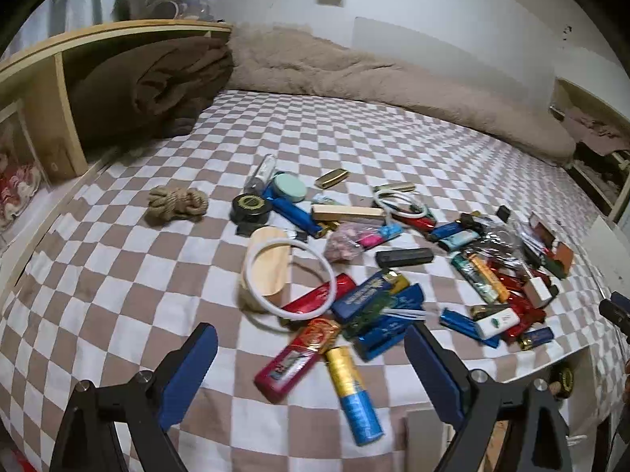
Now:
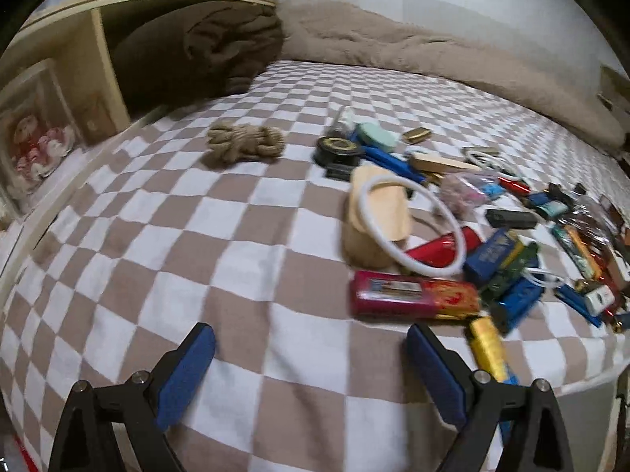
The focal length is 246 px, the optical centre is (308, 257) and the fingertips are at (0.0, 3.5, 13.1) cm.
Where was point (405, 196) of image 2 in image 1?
[288, 254]
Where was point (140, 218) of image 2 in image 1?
[101, 269]
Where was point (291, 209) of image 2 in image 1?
[206, 266]
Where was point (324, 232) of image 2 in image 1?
[227, 285]
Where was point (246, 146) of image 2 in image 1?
[177, 208]
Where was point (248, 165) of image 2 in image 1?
[179, 223]
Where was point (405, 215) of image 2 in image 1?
[282, 272]
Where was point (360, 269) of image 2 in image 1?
[249, 313]
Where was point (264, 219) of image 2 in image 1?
[187, 274]
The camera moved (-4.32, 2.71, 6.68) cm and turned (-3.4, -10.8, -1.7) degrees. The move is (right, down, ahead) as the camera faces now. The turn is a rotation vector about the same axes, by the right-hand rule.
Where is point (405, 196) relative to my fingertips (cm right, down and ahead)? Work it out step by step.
In image 1: (288, 254)
Lens distortion: too large to triangulate
Estimated depth ≈ 16.0 cm
Right of the camera ≈ 6.8 cm
Down from the camera ≈ -4.3 cm
From the fingertips = (right, down, depth) - fingertips = (6.8, -4.3, 16.0) - (0.0, 3.5, 13.1) = (6.8, -7.8, 2.9) cm
Is that point where the fingertips would close? no
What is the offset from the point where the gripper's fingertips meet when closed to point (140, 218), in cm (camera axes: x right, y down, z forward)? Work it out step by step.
In image 1: (101, 269)
Lens distortion: too large to triangulate
Estimated depth ≈ 16.8 cm
Right of the camera ≈ -13.9 cm
Down from the camera ≈ -3.3 cm
From the fingertips = (right, down, depth) - fingertips = (-13.9, -3.3, 16.8) - (0.0, 3.5, 13.1) = (-13.9, -6.8, 3.7) cm
Is that point where the fingertips would close? no
